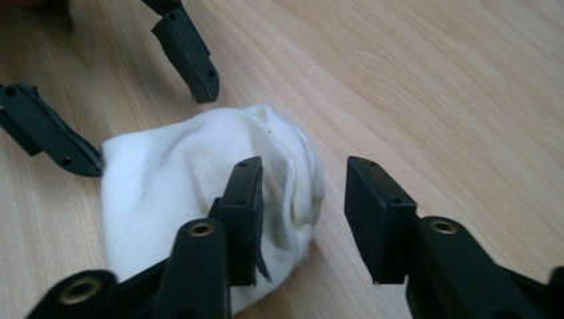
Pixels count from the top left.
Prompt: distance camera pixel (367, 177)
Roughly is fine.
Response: Approximately 3 in.

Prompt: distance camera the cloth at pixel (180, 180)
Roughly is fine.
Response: Approximately 3 in.

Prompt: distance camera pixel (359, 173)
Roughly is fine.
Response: Approximately 3 in.

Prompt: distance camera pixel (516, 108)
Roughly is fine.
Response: Approximately 7 in.

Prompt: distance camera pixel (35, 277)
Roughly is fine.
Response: Approximately 4 in.

